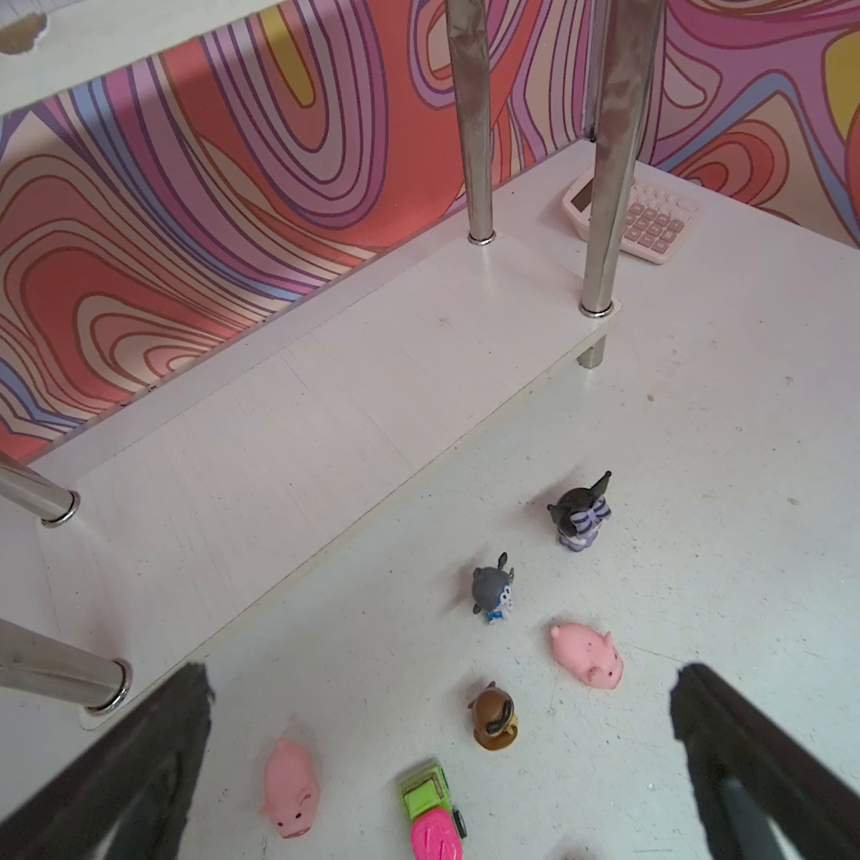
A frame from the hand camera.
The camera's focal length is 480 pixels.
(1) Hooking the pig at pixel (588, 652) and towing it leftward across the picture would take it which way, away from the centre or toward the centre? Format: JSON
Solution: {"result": "toward the centre"}
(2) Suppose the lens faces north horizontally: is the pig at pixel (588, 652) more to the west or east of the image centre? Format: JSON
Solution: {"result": "east"}
